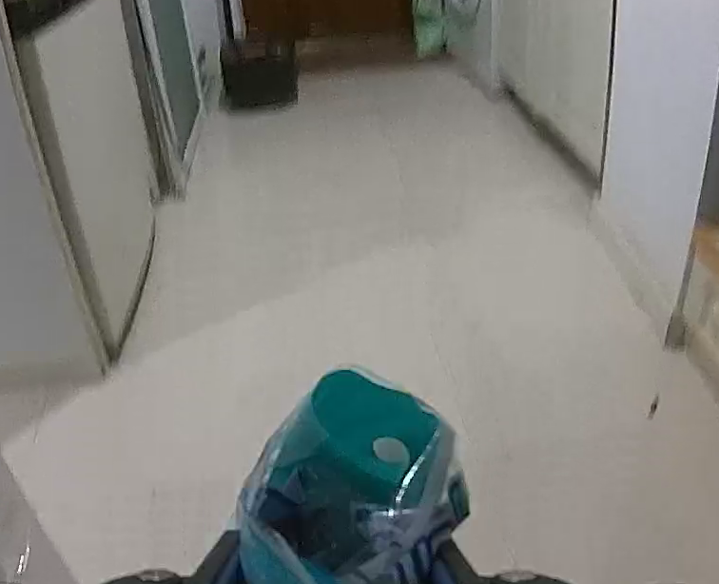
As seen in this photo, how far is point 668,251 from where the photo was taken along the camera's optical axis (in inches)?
49.42

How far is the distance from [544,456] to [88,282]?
84.9cm

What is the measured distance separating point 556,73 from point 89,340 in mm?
1342

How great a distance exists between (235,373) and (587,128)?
1027 mm

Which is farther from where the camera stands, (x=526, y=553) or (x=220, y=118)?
(x=220, y=118)

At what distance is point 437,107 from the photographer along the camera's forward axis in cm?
238.6

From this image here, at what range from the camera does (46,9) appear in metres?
1.016

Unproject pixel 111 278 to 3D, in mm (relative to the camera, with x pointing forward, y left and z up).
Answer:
(1324, 481, 34)

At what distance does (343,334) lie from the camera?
135.1cm

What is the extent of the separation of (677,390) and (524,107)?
55.67 inches

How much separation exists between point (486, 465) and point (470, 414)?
11.7cm

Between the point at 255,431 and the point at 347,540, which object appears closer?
the point at 347,540

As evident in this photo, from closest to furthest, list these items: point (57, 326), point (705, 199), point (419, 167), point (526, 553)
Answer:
point (526, 553) → point (705, 199) → point (57, 326) → point (419, 167)

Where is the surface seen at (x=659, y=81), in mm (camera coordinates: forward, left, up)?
(1192, -551, 401)

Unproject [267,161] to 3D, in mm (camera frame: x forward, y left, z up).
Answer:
(2076, 270, 391)

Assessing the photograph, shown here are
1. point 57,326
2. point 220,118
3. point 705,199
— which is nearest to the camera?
point 705,199

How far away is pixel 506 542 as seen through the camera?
3.066ft

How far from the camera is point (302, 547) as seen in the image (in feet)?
0.376

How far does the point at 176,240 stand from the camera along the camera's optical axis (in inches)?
67.65

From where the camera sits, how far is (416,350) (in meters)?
1.300

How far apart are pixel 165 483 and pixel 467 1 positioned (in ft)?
6.706

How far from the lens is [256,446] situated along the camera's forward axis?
44.10 inches

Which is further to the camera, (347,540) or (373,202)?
(373,202)
